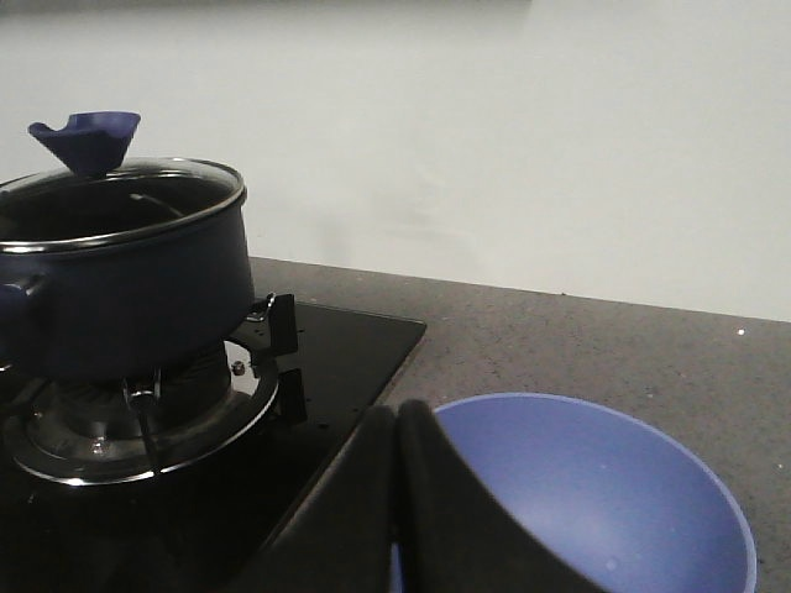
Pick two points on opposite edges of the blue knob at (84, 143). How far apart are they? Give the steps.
Actual size ≈ 3.8 cm
Edge pixels: (84, 113), (84, 176)
Size in the image = 176 - 113 = 63 px
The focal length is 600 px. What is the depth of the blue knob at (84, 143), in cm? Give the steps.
Distance from the camera = focal length * actual size / size in the image = 600 * 3.8 / 63 = 36.2 cm
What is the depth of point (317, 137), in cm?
61.3
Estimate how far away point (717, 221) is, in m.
0.52
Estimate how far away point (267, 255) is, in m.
0.70
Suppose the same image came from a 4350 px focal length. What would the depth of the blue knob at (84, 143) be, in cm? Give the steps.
Distance from the camera = focal length * actual size / size in the image = 4350 * 3.8 / 63 = 262.4 cm
